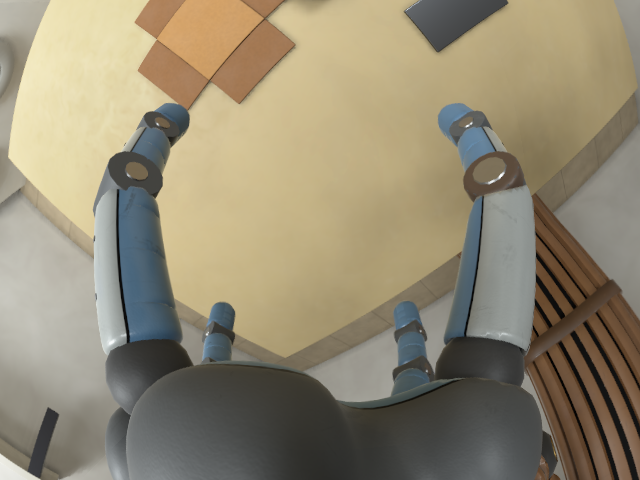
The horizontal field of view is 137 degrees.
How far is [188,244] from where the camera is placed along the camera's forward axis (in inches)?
19.42

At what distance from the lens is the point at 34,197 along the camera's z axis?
46.51 inches

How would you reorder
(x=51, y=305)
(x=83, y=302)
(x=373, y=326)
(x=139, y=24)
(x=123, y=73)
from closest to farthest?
(x=139, y=24) → (x=123, y=73) → (x=51, y=305) → (x=83, y=302) → (x=373, y=326)

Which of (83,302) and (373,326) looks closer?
(83,302)

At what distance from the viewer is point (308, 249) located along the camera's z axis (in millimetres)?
507

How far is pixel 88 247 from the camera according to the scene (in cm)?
147.0

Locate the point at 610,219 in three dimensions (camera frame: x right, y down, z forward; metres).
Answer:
(1.867, -0.132, 0.979)

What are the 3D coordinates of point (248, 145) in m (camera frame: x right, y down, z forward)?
(-0.111, -0.146, 0.386)

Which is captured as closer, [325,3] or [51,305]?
[325,3]

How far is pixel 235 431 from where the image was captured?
2.4cm

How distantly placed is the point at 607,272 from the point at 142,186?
6.280 feet

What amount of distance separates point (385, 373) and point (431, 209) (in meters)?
1.683

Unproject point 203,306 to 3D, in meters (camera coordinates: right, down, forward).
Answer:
(-0.288, 0.164, 0.605)

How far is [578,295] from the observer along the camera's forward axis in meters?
0.463

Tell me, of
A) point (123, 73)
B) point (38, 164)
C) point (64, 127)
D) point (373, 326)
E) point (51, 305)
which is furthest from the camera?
point (373, 326)

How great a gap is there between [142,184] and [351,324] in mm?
2013

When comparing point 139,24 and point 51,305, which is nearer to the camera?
point 139,24

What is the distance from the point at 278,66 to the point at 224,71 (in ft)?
0.256

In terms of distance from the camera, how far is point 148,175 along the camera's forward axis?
0.075 metres

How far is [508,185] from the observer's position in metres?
0.066

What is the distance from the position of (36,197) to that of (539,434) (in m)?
2.503

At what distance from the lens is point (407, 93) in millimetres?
342

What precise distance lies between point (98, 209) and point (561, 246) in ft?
3.064
